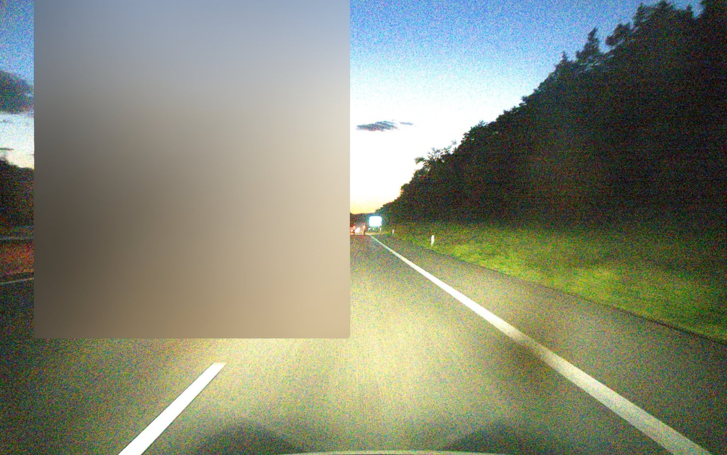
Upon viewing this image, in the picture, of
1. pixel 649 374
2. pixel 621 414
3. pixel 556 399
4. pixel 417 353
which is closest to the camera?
pixel 621 414

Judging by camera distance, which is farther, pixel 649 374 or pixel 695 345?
pixel 695 345

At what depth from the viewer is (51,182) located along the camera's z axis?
236 ft

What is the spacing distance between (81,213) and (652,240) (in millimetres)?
73582

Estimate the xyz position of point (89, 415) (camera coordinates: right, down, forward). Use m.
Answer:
(-2.26, 1.47, 4.93)

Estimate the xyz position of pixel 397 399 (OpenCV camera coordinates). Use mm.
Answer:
(257, 1527, 5602)

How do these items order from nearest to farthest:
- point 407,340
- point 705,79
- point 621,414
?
point 621,414 < point 407,340 < point 705,79

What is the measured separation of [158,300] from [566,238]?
2125 cm

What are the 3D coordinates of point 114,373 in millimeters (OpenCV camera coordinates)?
(-2641, 1481, 6346)

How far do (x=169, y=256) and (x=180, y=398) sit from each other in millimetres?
15989

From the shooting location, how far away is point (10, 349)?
7361mm

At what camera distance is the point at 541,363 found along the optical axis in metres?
7.09

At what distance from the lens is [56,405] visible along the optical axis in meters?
5.22

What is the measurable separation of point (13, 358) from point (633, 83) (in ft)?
164

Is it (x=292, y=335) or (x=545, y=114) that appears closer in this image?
(x=292, y=335)

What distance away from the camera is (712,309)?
10364 mm

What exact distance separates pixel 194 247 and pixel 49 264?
4662 mm

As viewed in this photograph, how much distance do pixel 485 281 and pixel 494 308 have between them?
6.29 metres

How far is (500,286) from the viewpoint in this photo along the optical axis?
1673 centimetres

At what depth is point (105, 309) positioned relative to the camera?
10.9 metres

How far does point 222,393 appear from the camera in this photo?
5589mm

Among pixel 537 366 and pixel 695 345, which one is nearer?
pixel 537 366

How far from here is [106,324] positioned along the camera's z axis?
934 centimetres
